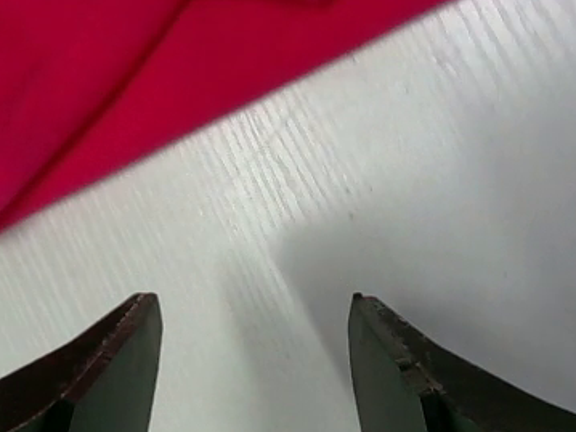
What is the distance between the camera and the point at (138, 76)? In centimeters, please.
18.1 centimeters
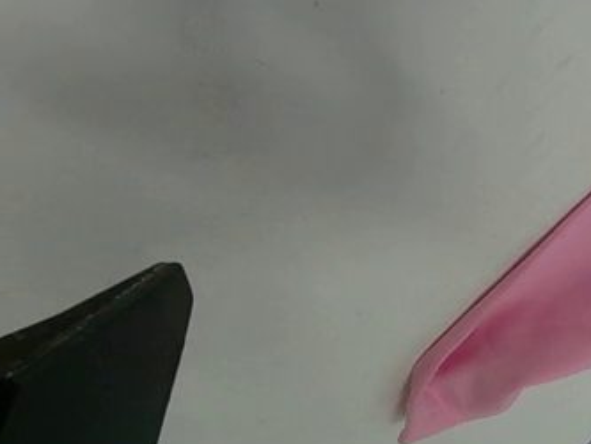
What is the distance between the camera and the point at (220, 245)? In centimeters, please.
24.2 centimeters
